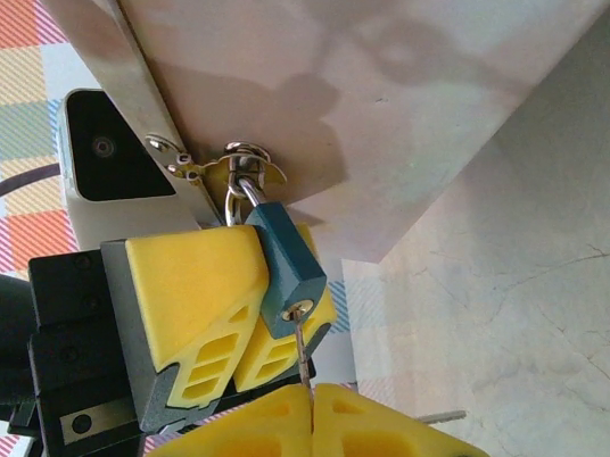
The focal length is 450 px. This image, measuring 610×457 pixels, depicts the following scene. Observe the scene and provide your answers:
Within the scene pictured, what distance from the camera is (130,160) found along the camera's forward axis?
0.552 ft

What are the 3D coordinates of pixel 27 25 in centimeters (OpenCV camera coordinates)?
(-43.6, -32.0, 70.5)

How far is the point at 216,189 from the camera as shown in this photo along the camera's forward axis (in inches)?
5.14

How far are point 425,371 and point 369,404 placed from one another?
0.281 meters

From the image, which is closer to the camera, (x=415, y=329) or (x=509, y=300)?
(x=509, y=300)

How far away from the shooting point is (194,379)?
11.5cm

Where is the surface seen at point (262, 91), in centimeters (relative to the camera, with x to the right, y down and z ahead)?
(-0.9, -2.9, 9.5)

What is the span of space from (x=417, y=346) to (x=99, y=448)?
0.263 m

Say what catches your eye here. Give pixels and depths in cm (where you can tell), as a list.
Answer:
- hasp (244,169): 11.8 cm
- padlock (290,264): 9.8 cm
- key (303,358)
- brass keyhole (302,310): 10.9 cm

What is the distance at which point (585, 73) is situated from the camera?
0.143m

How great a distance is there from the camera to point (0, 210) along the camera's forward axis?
698 millimetres

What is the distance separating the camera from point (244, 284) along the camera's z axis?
10.3 cm

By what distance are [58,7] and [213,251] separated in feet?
0.184

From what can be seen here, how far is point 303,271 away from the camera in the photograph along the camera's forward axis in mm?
98

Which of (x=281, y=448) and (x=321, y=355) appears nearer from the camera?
(x=281, y=448)

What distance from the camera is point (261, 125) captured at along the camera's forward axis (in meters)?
0.106

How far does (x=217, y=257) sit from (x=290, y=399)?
1.52 inches

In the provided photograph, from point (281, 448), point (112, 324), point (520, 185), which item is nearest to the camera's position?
point (281, 448)
